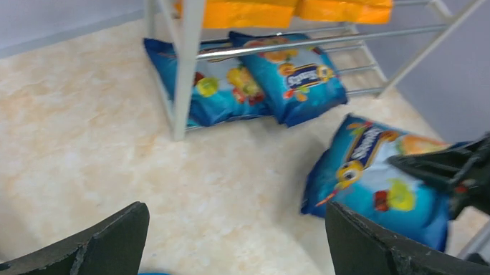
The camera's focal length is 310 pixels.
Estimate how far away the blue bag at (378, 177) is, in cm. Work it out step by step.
Real size ≈ 16.9 cm
Opposite edges: (318, 161), (446, 196)
Size in the image = √((446 - 318)² + (196 - 161)²) = 133 px
Distance from the camera = focal length · real size / size in the image = 310 · 16.9 / 133 = 39.4 cm
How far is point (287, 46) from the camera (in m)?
0.47
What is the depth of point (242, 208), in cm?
49.6
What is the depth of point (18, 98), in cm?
48.5
